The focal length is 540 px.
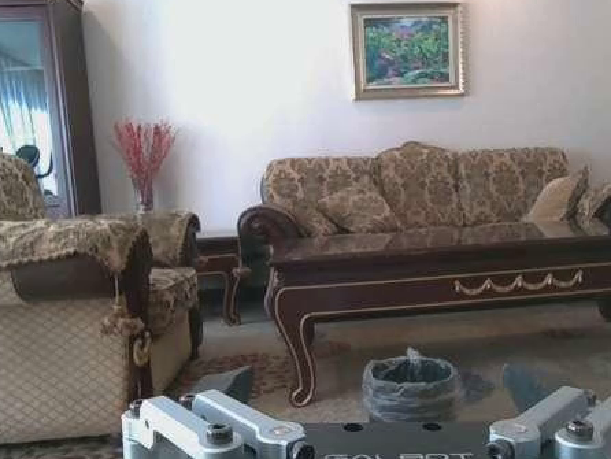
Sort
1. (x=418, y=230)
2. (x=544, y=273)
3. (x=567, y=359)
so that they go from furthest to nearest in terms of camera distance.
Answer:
(x=418, y=230), (x=567, y=359), (x=544, y=273)

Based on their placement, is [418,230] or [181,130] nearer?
[418,230]

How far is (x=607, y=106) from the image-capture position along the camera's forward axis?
3775mm

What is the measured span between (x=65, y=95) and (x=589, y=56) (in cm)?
352.9

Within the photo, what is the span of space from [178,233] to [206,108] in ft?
5.479

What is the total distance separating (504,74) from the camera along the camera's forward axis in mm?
3767

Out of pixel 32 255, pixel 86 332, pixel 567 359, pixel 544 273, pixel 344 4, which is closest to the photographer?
pixel 32 255

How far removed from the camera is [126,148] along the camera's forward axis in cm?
357.5

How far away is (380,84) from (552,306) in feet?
6.364

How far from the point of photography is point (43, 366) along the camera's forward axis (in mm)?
1567

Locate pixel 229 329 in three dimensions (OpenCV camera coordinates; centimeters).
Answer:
(-40.9, 54.7, 295.9)

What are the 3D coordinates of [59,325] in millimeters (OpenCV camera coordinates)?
(-685, 270, 1555)

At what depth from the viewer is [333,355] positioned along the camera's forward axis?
2335mm

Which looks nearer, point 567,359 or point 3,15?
point 567,359

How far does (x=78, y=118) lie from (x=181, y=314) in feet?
6.994

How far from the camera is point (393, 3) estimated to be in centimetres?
372.2

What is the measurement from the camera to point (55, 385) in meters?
1.560

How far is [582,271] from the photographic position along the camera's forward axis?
1772 millimetres

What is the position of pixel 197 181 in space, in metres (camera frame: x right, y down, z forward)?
(-0.733, -0.326, 3.814)

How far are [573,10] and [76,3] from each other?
3365mm

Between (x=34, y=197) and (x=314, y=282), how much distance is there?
1308mm

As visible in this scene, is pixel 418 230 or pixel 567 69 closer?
pixel 418 230

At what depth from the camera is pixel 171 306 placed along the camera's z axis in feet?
6.041
